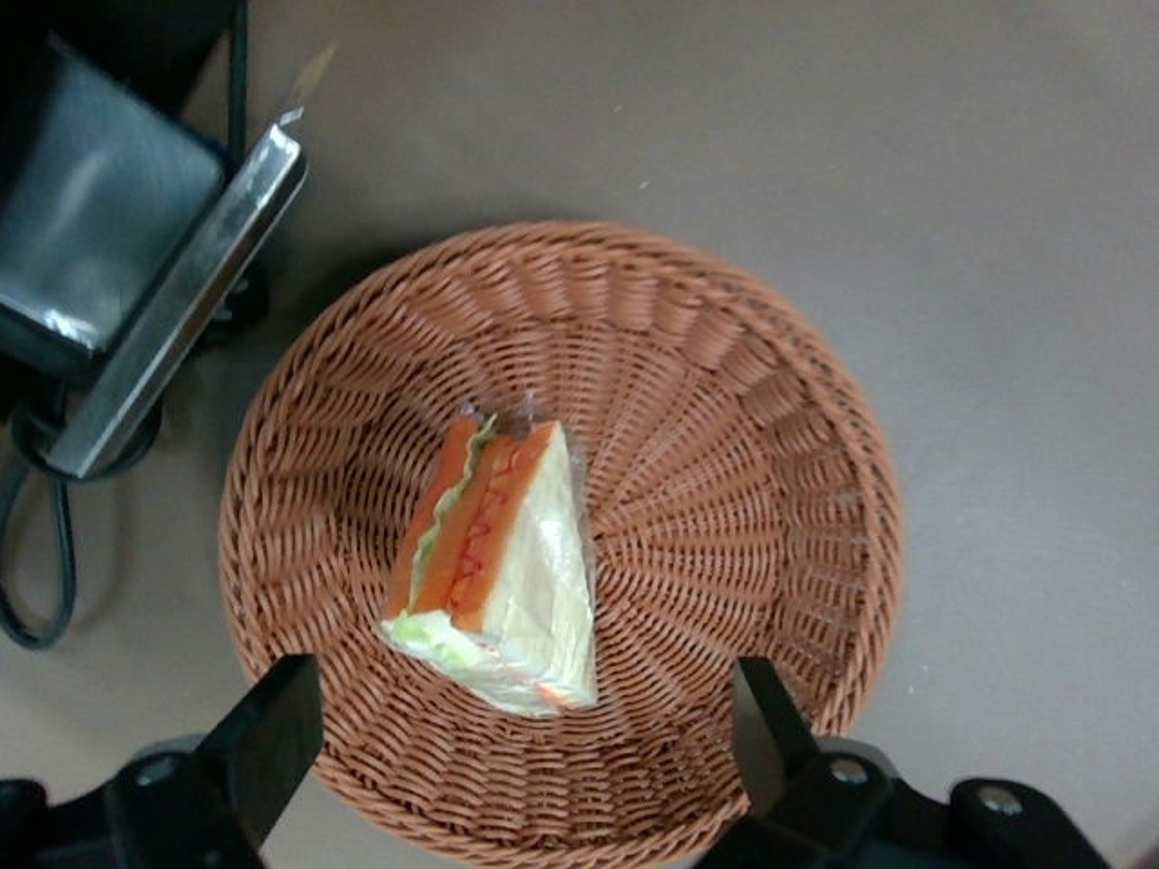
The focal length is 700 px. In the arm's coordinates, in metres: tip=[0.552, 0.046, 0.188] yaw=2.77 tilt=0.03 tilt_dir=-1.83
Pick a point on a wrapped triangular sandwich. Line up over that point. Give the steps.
Wrapped triangular sandwich: pixel (493, 569)
Going straight down, the gripper lands at: (552, 541)
Error right in the picture ≈ -0.018 m
Error up in the picture ≈ 0.002 m
Picture right, in the arm's axes = (cos(yaw), sin(yaw)) = (cos(2.77), sin(2.77)) = (-0.932, 0.363)
Picture up, in the arm's axes = (-sin(yaw), cos(yaw)) = (-0.363, -0.932)
Move = error right · picture right + error up · picture up = -0.018 · (-0.932, 0.363) + 0.002 · (-0.363, -0.932) = (0.016, -0.008) m
Target = tip + move = (0.552, 0.046) + (0.016, -0.008) = (0.568, 0.038) m
Distance to move = √(0.016² + (-0.008)²) = 0.018 m
Already lined up (within 0.02 m)? 0.018 < 0.02, so yes
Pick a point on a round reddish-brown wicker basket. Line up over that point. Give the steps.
Round reddish-brown wicker basket: pixel (763, 453)
Going straight down, the gripper lands at: (552, 541)
Error right in the picture ≈ 0.098 m
Error up in the picture ≈ 0.024 m
Picture right, in the arm's axes = (cos(yaw), sin(yaw)) = (cos(2.77), sin(2.77)) = (-0.932, 0.363)
Picture up, in the arm's axes = (-sin(yaw), cos(yaw)) = (-0.363, -0.932)
Move = error right · picture right + error up · picture up = 0.098 · (-0.932, 0.363) + 0.024 · (-0.363, -0.932) = (-0.100, 0.013) m
Target = tip + move = (0.552, 0.046) + (-0.100, 0.013) = (0.452, 0.059) m
Distance to move = √((-0.100)² + 0.013²) = 0.101 m
Already lined up (within 0.02 m)? 0.101 ≥ 0.02, so no
